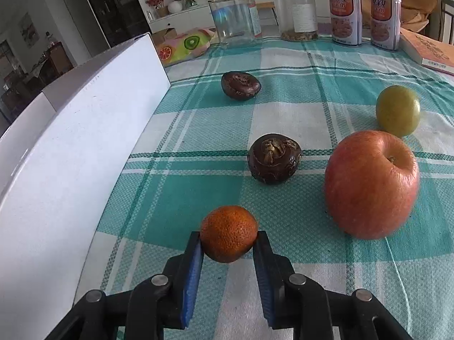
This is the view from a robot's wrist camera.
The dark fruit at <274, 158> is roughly 4 cm across.
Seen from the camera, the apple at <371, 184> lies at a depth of 10 cm.
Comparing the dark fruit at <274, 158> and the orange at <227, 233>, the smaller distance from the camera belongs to the orange.
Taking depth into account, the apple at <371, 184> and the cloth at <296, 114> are 14 cm apart.
